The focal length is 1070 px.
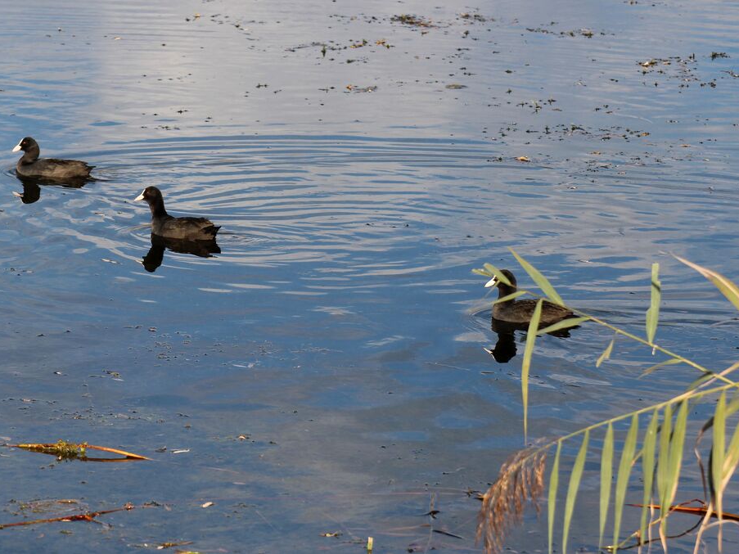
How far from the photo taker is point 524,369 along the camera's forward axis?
4.61 meters

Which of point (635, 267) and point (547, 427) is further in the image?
point (635, 267)

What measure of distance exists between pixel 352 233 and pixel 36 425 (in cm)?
643

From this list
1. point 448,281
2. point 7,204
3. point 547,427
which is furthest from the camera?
point 7,204

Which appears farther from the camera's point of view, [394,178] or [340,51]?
[340,51]

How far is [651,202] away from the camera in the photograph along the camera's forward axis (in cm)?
1559

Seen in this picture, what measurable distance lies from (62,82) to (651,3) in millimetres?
20760

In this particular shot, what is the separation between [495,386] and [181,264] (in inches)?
200

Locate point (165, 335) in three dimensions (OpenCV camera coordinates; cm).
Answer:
(-203, 58, 1061)

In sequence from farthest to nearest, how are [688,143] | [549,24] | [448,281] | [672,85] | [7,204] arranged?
[549,24]
[672,85]
[688,143]
[7,204]
[448,281]

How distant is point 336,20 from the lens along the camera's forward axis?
1242 inches

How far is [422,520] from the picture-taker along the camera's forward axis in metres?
7.13

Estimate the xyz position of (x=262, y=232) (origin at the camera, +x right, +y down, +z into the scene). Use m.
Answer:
(-1.44, -0.59, 14.27)

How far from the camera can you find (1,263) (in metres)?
12.7

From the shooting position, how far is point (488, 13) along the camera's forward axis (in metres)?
33.3

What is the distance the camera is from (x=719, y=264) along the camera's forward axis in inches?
510

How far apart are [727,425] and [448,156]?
31.7 feet

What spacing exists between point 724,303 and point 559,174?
543cm

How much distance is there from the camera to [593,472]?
7971mm

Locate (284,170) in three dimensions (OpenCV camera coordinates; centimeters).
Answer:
(-137, -171, 1715)

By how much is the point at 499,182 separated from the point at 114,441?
31.2ft

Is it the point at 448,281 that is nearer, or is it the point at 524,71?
the point at 448,281

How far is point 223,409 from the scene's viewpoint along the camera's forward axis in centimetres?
894
